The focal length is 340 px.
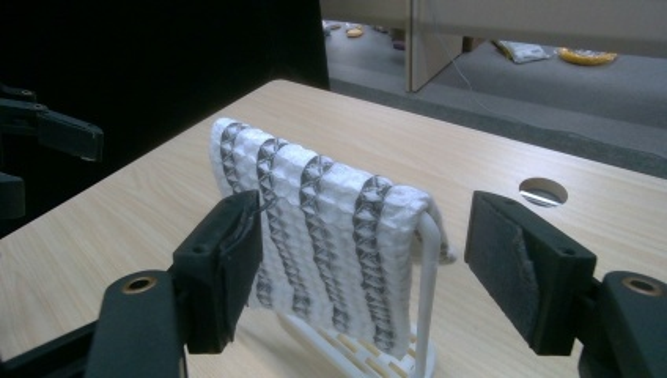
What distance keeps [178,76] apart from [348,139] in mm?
932

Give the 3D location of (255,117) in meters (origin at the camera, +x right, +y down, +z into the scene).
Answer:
(-0.138, -0.127, 0.611)

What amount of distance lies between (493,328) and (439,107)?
1566 millimetres

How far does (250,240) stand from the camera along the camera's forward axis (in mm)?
84

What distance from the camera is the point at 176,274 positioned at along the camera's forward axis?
0.07m

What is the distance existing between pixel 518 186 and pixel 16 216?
44.4 centimetres

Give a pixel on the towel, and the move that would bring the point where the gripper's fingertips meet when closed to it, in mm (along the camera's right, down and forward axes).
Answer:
(315, 227), offset (-18, 14, 72)

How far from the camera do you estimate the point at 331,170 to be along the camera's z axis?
16.1cm

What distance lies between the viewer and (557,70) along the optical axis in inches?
71.28

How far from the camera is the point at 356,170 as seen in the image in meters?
0.16

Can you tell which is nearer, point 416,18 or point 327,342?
point 327,342

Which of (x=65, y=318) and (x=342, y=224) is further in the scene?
(x=65, y=318)

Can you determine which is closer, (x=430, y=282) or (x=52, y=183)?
(x=430, y=282)

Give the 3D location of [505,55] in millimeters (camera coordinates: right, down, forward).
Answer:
(1020, -784, 2006)

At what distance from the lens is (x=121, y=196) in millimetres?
496

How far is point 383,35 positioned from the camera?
2.46 m

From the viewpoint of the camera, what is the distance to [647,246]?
0.32m

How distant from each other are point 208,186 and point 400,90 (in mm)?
1569
